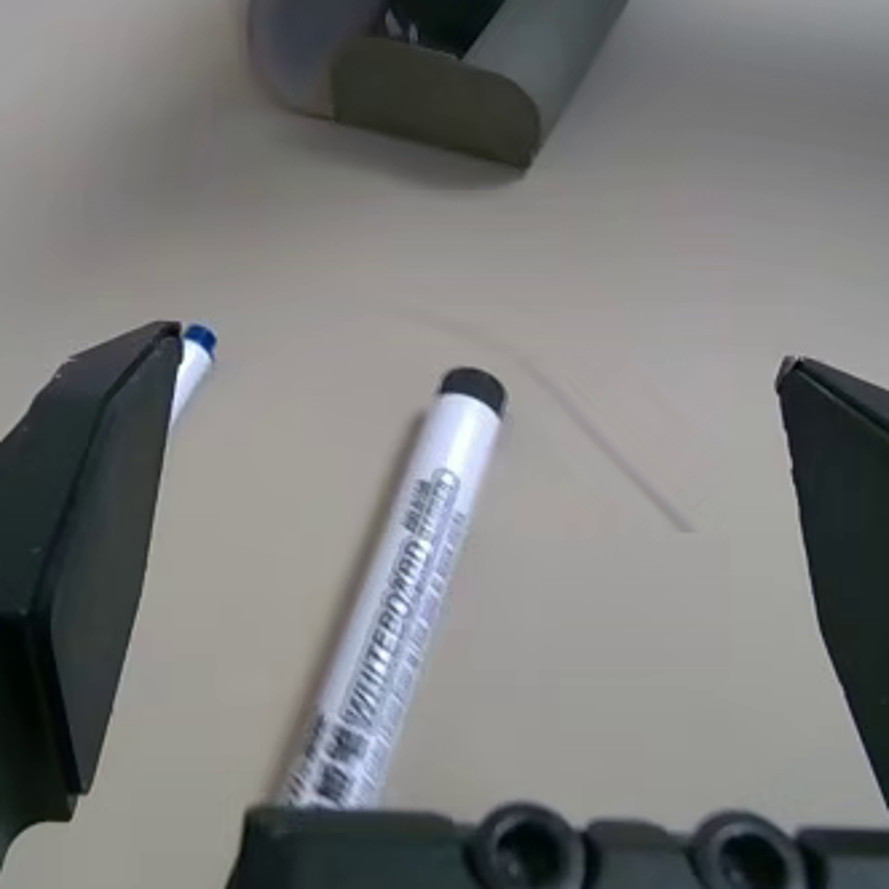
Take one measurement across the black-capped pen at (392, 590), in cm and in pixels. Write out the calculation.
Physical size ≈ 1.5 cm
Opposite edges: (361, 579), (439, 607)
Apparent size = √((439 - 361)² + (607 - 579)²) = 83 px
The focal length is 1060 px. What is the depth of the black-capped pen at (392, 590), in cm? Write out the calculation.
Depth = focal length · physical size / apparent size = 1060 · 1.5 / 83 = 19.2 cm
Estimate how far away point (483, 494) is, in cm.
21.6
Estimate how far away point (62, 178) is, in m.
0.29
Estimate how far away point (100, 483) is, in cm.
9.4
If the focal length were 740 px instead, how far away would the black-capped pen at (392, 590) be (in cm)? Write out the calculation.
Depth = focal length · physical size / apparent size = 740 · 1.5 / 83 = 13.4 cm
